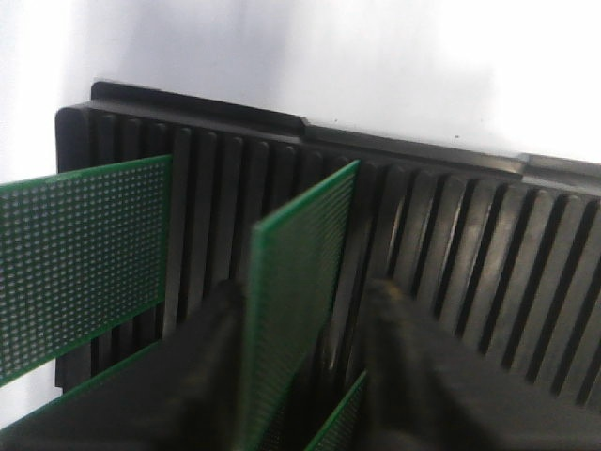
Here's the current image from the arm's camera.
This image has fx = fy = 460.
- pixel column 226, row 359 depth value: 3.9 inches
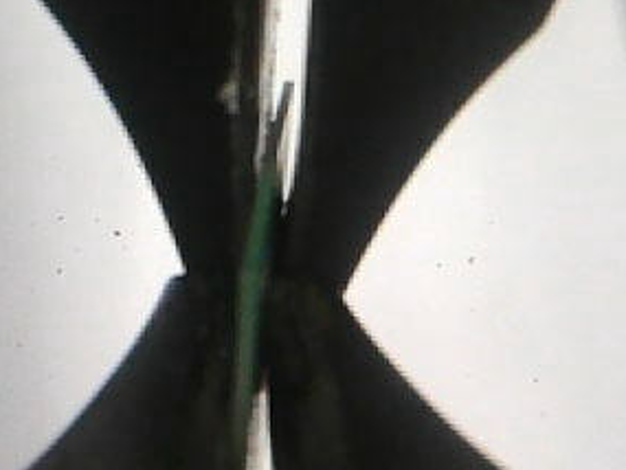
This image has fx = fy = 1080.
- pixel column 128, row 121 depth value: 4.4 inches
